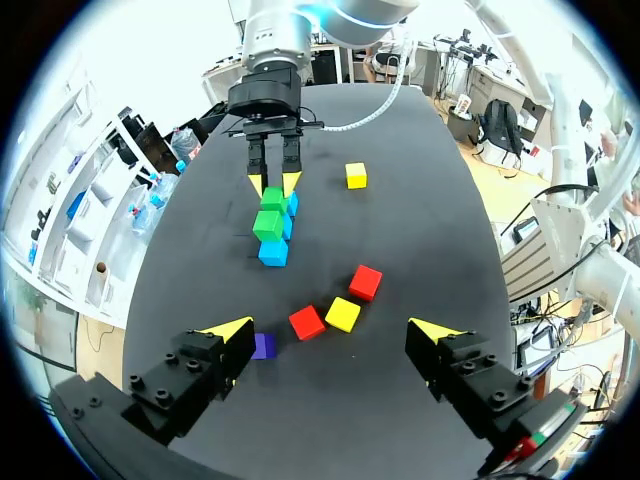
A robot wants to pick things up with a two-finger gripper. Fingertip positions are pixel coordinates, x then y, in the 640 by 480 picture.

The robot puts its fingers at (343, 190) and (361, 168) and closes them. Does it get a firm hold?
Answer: Yes

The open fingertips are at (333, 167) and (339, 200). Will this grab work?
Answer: No

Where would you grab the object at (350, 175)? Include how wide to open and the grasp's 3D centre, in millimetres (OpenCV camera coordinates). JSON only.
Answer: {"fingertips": [[340, 180], [370, 178]], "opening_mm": 51, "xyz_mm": [44, -109, 341]}

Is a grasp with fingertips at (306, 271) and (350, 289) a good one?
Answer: No

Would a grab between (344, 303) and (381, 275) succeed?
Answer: No

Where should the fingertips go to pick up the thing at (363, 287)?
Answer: [[346, 279], [384, 293]]

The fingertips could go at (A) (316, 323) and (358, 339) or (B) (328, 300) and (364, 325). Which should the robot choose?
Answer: B

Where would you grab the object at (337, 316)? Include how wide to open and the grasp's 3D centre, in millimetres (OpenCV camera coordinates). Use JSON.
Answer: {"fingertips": [[326, 307], [363, 321]], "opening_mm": 48, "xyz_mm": [18, 84, 242]}

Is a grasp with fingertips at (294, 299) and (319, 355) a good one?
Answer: Yes

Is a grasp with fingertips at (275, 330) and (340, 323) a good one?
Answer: No

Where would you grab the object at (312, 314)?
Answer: [[301, 304], [319, 346]]

